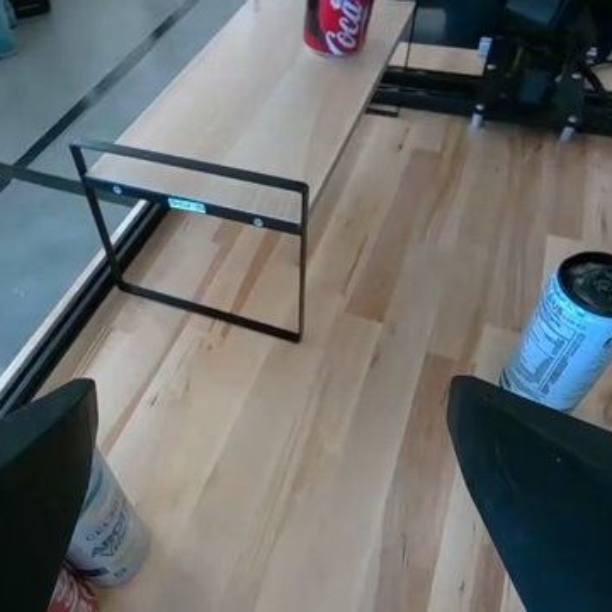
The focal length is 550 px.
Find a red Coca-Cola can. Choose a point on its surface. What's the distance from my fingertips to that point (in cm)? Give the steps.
Where the fingertips would meet: pixel (276, 407), depth ≈ 11.0 cm
Red Coca-Cola can: pixel (340, 36), depth ≈ 54.7 cm
Forward = object depth − fingertip depth = 54.7 − 11.0 = 43.7 cm
Right of the fingertips ≈ 10.5 cm
Down from the fingertips ≈ -29.3 cm
Distance = √(forward² + right² + down²) = √(43.7² + 10.5² + (-29.3)²) = 53.7 cm
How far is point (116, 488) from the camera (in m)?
0.346
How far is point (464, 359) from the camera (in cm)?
49.2
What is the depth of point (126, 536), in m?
0.366
